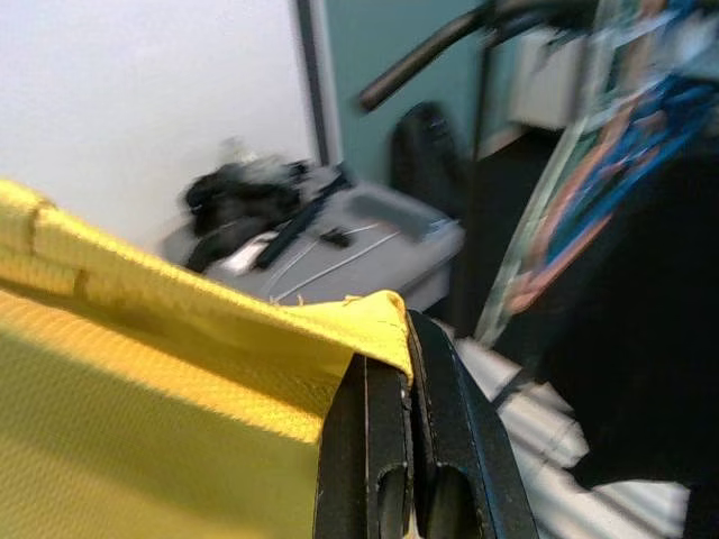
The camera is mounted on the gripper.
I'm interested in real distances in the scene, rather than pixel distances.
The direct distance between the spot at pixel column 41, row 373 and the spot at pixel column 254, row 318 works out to 1.8 in.
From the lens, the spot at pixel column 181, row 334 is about 3.2 in away.
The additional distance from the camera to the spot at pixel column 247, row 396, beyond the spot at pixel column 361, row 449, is 0.8 in.
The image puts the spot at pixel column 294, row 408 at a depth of 3.5 in.
